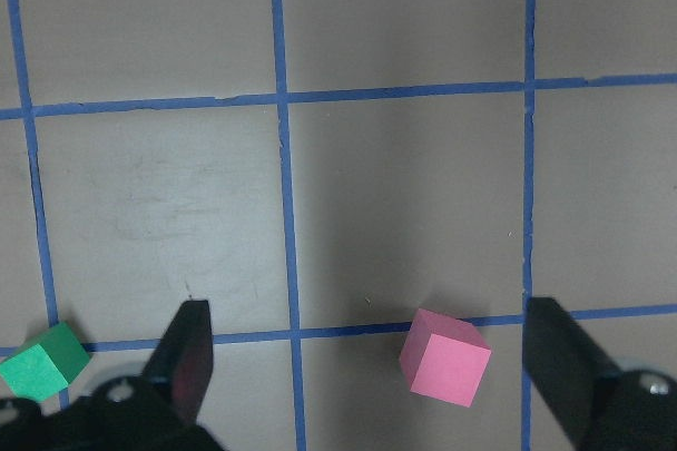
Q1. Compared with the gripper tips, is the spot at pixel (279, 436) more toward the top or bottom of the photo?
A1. bottom

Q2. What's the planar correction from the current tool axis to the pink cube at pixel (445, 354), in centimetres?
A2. 8.9 centimetres right and 18.2 centimetres down

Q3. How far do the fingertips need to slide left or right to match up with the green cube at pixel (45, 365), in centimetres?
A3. 27.7 centimetres left

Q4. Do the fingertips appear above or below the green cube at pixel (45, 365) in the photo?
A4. above

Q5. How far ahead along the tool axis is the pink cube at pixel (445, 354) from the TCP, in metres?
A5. 0.290 metres

